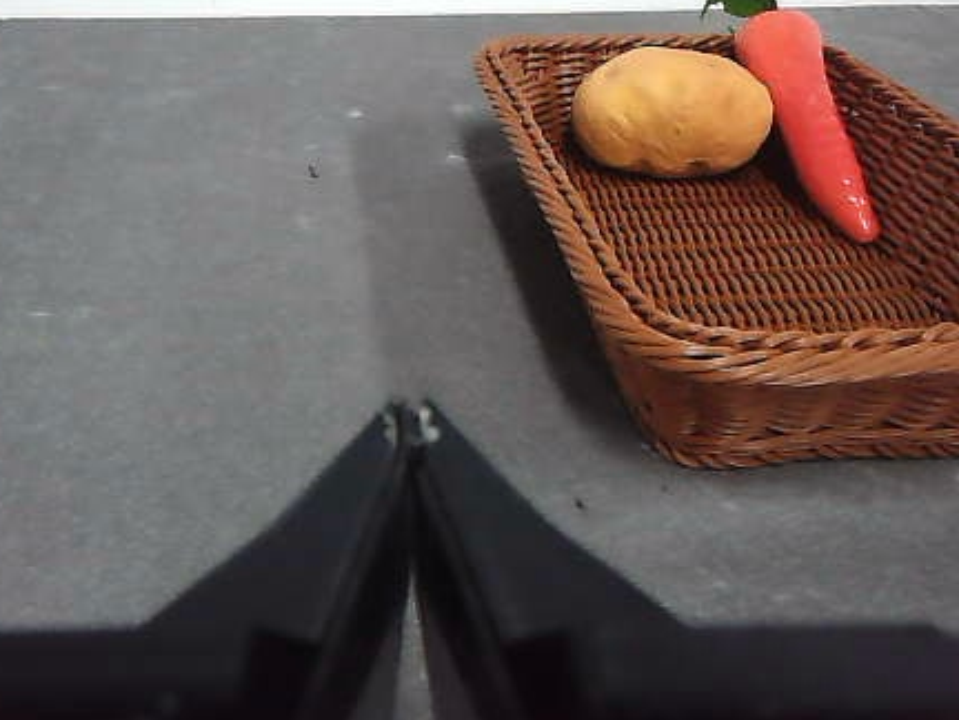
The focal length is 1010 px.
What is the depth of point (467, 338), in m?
0.388
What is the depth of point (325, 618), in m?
0.079
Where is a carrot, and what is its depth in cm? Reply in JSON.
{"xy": [780, 41], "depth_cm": 49.7}
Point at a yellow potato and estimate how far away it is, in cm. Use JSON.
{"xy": [667, 112], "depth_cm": 46.3}
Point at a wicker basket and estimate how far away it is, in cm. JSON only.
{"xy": [764, 338], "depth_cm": 27.8}
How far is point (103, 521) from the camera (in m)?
0.299
